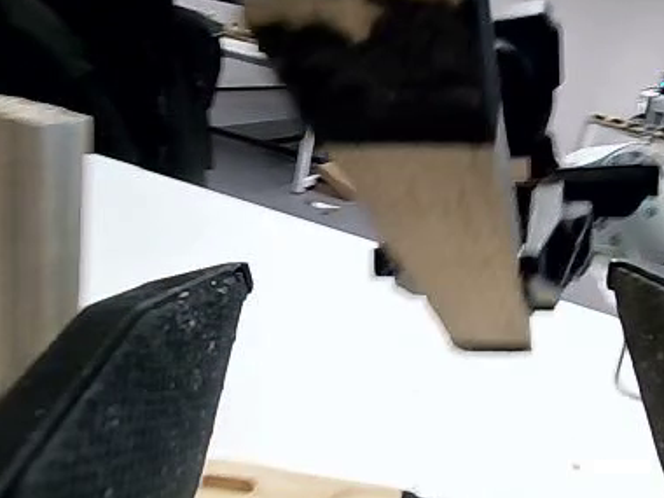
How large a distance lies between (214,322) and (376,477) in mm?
299

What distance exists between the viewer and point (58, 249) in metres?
0.18

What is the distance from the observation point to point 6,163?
0.17 metres

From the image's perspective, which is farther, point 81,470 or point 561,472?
point 561,472

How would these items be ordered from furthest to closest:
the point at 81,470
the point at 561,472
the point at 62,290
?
1. the point at 561,472
2. the point at 62,290
3. the point at 81,470

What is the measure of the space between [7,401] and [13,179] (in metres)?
0.13

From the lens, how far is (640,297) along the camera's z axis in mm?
79

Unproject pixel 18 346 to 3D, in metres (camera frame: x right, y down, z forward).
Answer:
(-0.097, 0.030, 0.183)

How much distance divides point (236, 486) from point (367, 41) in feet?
0.94

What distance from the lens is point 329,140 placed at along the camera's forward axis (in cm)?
10.5

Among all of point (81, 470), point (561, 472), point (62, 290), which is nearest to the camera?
point (81, 470)

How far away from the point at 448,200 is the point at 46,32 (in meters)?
1.02

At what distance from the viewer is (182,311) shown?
0.260 ft

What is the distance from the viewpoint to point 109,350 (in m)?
0.07

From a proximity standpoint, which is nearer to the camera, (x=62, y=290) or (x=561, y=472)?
(x=62, y=290)

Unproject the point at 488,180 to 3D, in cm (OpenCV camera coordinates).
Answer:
(3.1, -1.4, 10.1)

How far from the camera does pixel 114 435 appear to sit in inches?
2.52

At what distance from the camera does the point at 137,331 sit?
0.07 meters

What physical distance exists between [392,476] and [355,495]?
0.05 meters

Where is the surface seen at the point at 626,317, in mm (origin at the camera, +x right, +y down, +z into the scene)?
(50, 12, 85)

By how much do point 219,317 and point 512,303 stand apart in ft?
0.35

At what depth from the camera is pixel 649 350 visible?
7.6cm
